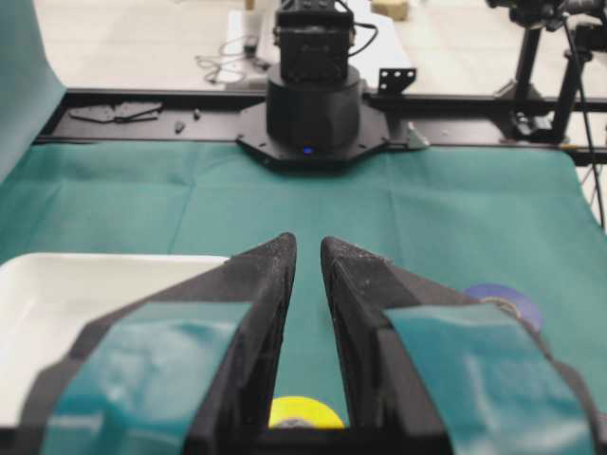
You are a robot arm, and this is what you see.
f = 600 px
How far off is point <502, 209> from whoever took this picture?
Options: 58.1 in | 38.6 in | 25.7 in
25.7 in
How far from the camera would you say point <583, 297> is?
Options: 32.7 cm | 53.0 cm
53.0 cm
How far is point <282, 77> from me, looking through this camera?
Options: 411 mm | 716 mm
716 mm
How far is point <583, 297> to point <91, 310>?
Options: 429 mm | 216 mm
429 mm
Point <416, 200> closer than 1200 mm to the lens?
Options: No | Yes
Yes
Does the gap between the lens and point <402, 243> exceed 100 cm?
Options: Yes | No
No
